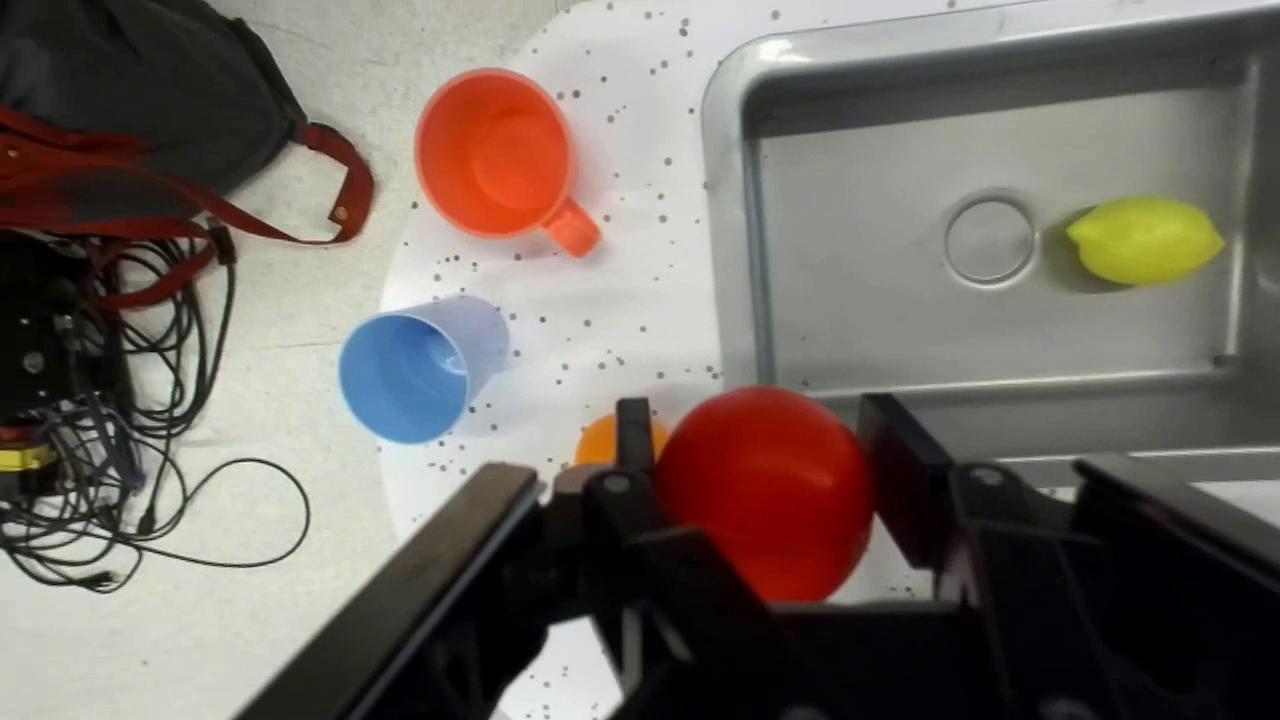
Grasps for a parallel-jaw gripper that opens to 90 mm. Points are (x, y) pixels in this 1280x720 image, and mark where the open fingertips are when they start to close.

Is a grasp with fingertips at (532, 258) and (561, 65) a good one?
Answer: Yes

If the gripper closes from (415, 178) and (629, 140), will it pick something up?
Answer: Yes

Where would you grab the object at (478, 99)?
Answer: [[517, 262], [525, 51]]

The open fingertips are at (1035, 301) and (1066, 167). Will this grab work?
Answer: No

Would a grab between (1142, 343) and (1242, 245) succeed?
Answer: No

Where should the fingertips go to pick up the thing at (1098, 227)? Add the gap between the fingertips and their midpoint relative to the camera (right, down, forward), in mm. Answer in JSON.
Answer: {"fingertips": [[1117, 306], [1140, 169]], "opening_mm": 58, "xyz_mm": [210, -52, 314]}

